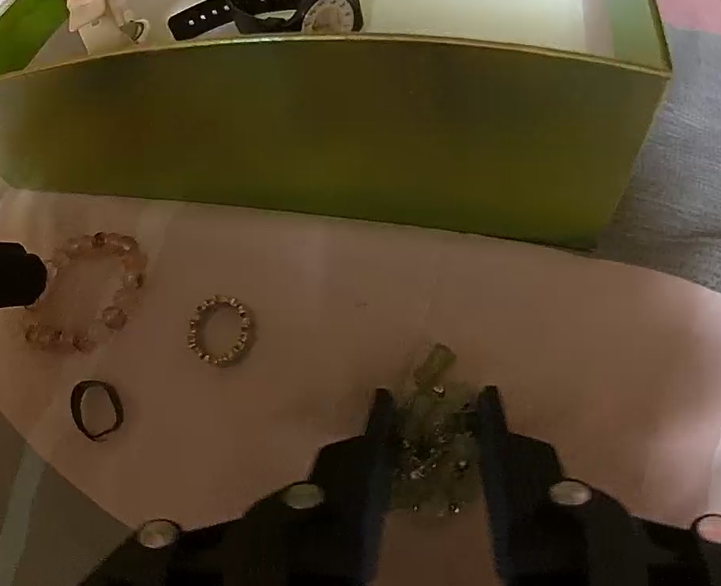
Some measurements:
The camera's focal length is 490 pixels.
How much further from the lens than the spot at (336, 472) is the spot at (456, 414)?
Answer: 3.3 centimeters.
Is it the spot at (621, 110) or the spot at (185, 235) that's closer to the camera?
Answer: The spot at (621, 110).
Please estimate how far the spot at (161, 476) lies from the spot at (185, 235).
Answer: 8.1 centimeters.
How far from the spot at (336, 472) is the spot at (621, 110)?
Answer: 9.4 centimeters.
need distance the spot at (129, 240) to the spot at (456, 414)
Answer: 13.1 centimeters.
The spot at (161, 476) or the spot at (493, 1): which one is nearer the camera?
Answer: The spot at (161, 476).
Need depth of the spot at (129, 240) from the camera.
Answer: 16.8 centimeters.
